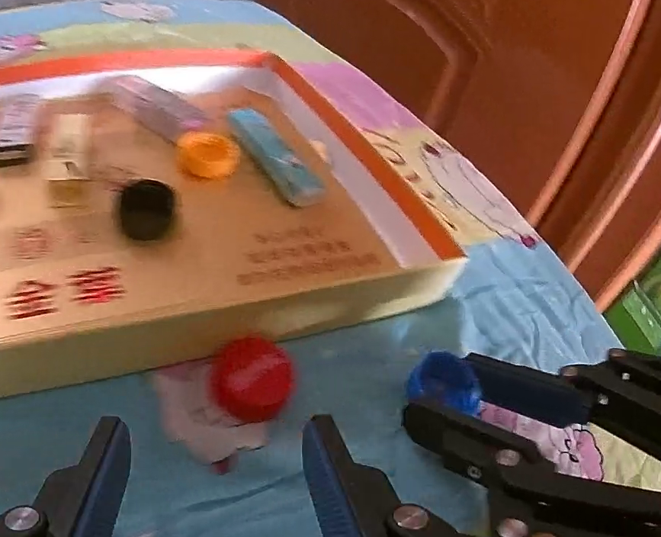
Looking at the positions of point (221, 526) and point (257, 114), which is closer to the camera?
point (221, 526)

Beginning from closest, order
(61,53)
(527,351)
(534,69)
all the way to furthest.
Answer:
(527,351) < (61,53) < (534,69)

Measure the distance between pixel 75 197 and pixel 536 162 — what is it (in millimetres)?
562

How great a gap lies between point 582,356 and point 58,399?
270 mm

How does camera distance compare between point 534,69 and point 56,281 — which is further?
point 534,69

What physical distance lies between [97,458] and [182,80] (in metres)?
0.288

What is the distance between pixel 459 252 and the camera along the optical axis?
21.4 centimetres

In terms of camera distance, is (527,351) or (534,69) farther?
(534,69)

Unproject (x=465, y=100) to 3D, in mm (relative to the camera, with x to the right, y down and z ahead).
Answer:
(209, -246, 645)

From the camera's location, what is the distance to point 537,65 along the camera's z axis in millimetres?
530

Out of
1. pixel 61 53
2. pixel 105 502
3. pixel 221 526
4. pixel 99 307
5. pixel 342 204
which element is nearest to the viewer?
pixel 105 502

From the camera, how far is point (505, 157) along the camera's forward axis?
614mm

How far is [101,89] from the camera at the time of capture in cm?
27.8

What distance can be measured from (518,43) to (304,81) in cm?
40.5

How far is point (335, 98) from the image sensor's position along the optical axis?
0.382 meters

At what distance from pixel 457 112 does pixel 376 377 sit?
1.893 feet

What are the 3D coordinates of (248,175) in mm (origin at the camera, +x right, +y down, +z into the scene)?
(-44, -52, 254)

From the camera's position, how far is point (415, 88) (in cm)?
71.7

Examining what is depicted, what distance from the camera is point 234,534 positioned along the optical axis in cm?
12.8

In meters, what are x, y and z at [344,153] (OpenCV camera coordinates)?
(0.010, -0.069, 0.277)

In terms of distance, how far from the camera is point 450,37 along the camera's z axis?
0.630m

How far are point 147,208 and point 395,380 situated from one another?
13.0 centimetres

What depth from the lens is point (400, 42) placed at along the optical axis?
0.712 meters
